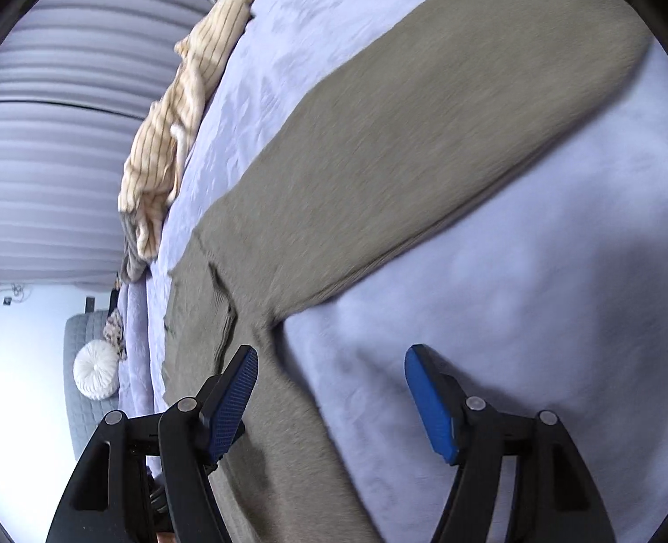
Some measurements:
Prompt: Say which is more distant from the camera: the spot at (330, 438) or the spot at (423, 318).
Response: the spot at (330, 438)

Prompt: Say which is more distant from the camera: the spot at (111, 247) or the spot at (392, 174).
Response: the spot at (111, 247)

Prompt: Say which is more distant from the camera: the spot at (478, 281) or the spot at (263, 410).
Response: the spot at (263, 410)

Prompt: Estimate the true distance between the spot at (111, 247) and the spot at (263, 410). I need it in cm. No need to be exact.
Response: 222 centimetres

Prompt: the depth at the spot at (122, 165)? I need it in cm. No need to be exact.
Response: 128 centimetres

